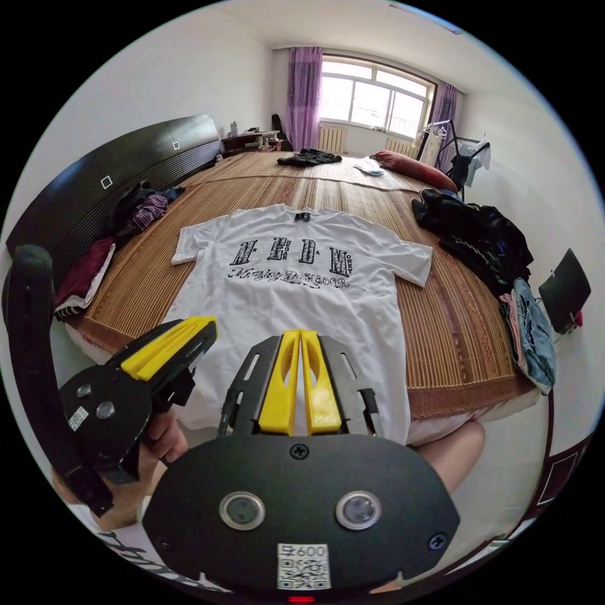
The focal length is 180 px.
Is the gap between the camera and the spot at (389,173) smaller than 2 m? Yes.
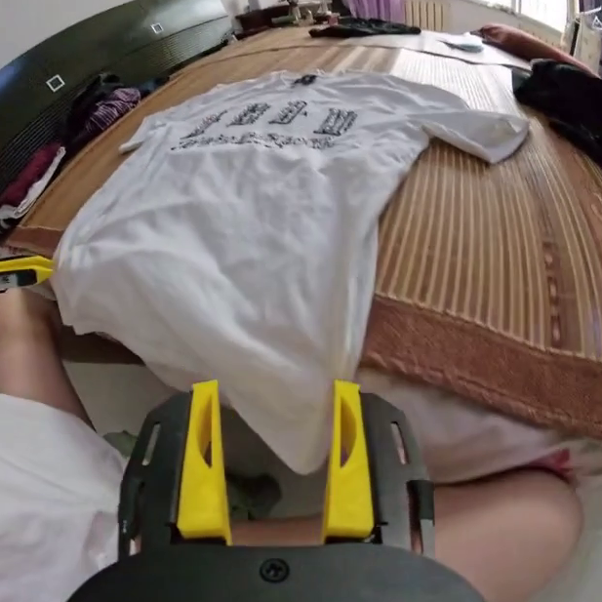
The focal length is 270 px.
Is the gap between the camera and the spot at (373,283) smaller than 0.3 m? Yes.
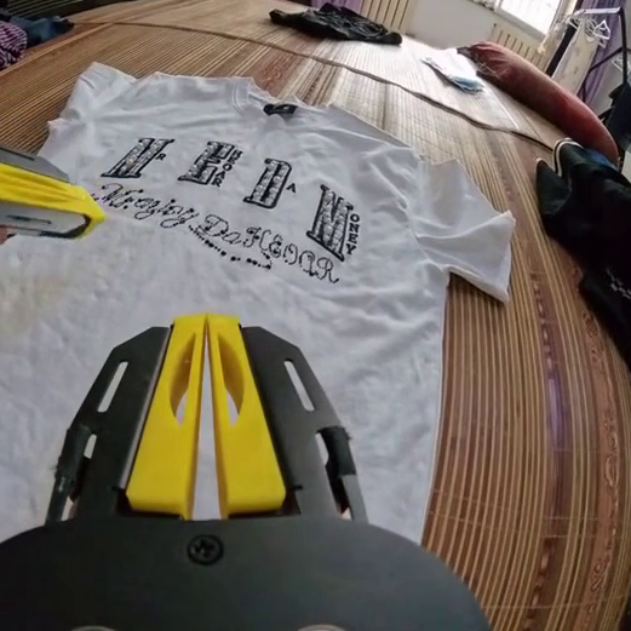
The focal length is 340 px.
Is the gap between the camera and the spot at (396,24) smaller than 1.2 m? No.
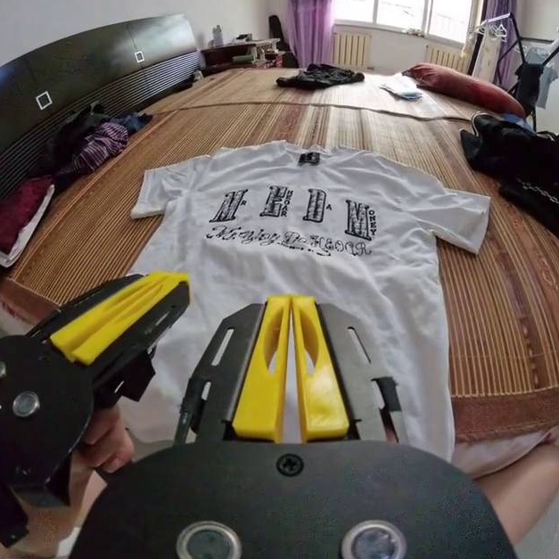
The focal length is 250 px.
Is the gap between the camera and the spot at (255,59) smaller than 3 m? Yes.
